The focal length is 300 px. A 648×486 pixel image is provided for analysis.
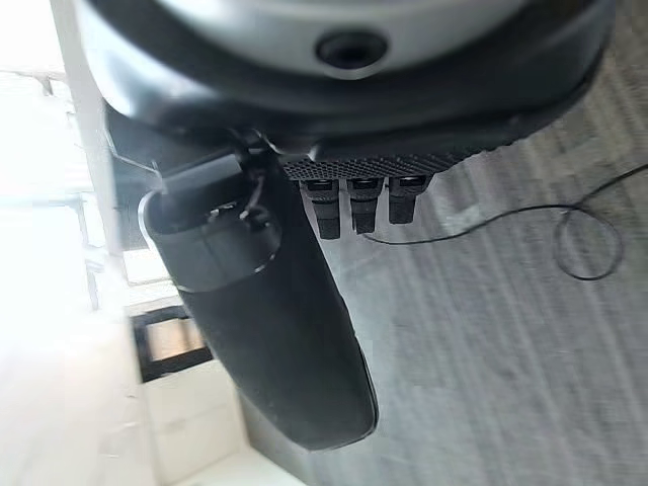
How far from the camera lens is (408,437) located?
1.012 metres

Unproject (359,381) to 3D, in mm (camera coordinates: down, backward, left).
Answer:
(38, -89, -10)

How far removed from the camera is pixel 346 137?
0.057 metres

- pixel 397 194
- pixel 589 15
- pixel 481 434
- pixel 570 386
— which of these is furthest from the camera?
pixel 481 434

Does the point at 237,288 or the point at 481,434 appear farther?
the point at 481,434

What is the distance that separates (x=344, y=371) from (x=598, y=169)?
2.207 feet

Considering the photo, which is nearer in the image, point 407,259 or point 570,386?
point 570,386

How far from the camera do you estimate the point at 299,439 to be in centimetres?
9.0

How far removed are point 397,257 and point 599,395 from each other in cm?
53.9

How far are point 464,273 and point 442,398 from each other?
0.384 metres

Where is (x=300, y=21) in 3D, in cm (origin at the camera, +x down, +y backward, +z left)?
(-3.1, -4.1, 0.3)

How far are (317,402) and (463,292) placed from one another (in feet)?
2.583

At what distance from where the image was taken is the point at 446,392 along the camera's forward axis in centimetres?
86.8

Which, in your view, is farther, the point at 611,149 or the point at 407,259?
the point at 407,259

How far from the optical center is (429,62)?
0.157 feet

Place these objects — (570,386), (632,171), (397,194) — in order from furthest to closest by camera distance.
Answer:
(570,386)
(632,171)
(397,194)

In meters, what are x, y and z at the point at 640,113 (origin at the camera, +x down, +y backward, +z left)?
(-0.221, -0.471, -0.500)

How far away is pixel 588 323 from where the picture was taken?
1.889ft

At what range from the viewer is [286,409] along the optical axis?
0.083 meters

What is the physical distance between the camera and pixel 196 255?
0.063 metres

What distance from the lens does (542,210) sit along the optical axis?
24.16 inches

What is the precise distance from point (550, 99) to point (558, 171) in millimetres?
677

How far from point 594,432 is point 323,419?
30.99 inches
